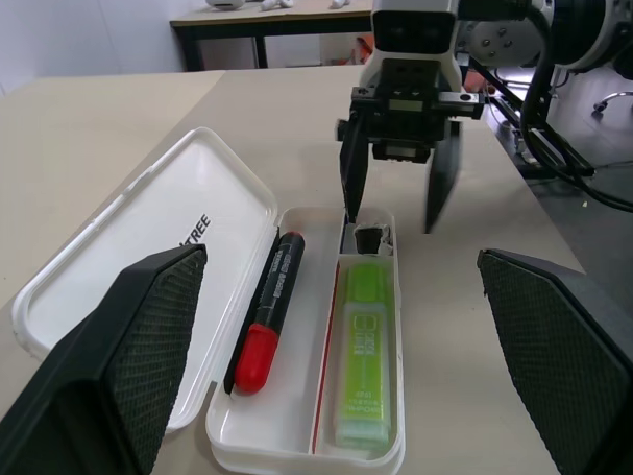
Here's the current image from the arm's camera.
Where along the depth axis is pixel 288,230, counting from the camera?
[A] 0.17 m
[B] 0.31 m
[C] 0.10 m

B

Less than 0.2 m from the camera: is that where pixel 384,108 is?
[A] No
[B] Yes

A

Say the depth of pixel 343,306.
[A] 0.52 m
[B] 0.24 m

B

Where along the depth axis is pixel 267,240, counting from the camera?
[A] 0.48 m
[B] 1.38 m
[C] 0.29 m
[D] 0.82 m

C

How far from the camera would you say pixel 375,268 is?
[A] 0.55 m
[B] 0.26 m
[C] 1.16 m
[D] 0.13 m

B

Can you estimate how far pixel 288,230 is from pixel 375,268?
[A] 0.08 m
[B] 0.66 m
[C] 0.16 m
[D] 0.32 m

A

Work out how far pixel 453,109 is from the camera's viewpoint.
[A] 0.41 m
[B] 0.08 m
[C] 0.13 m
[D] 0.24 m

D

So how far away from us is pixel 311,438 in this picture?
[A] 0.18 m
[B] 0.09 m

A

